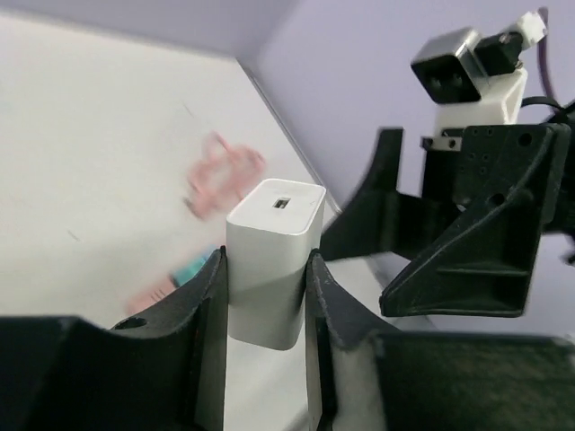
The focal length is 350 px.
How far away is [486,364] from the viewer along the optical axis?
0.102ft

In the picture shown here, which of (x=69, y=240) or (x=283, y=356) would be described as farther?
(x=283, y=356)

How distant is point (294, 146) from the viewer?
837 millimetres

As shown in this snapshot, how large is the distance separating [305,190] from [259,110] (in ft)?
2.283

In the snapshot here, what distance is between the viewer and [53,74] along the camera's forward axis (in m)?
0.500

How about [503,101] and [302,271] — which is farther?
[503,101]

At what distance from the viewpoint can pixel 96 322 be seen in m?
0.371

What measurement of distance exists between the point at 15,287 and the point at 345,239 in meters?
0.325

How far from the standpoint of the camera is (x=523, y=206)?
0.595 feet

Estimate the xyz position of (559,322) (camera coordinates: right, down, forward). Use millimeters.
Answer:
(505, 194, 643)

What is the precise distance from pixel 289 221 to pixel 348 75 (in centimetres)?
74.0

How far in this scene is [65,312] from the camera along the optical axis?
357 mm

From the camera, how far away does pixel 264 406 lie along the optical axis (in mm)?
443

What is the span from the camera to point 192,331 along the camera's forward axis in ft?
0.262

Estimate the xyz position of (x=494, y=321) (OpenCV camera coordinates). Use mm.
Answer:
(428, 212, 714)

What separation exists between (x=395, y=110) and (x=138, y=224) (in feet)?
1.825

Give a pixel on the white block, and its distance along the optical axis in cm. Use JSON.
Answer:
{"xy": [274, 237], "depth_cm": 12.3}

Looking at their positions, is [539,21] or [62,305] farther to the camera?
[62,305]
